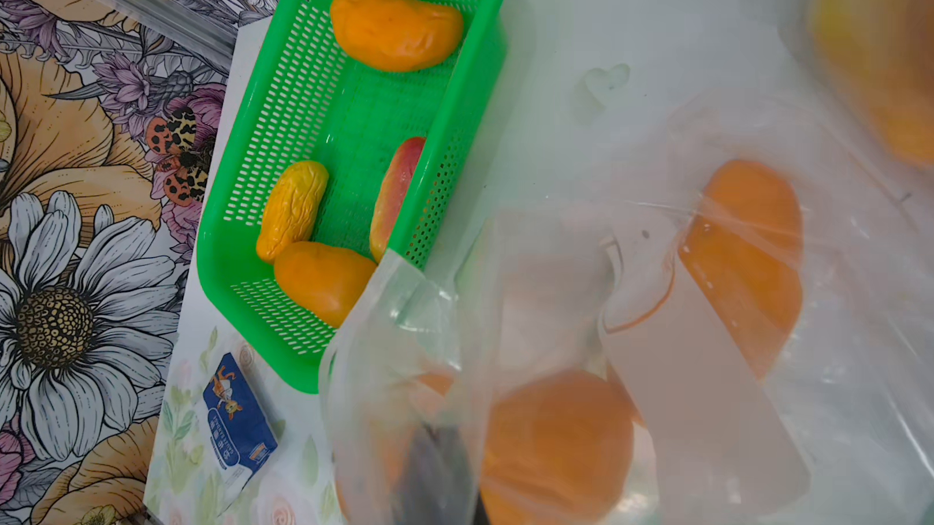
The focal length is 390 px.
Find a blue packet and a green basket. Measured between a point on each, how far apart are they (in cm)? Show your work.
Blue packet: at (242, 438), depth ~ 42.1 cm
Green basket: at (326, 111), depth ~ 46.4 cm
Gap across the image ~ 34.9 cm
Depth gap = 46.4 - 42.1 = 4.3 cm
Distance = sqrt(gap across the image**2 + depth gap**2) = sqrt(34.9**2 + 4.3**2) = 35.2 cm
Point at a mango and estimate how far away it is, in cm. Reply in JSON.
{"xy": [399, 33], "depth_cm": 36.4}
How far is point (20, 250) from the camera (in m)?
0.478
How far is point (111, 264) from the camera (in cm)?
55.2
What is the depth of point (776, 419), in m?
0.226
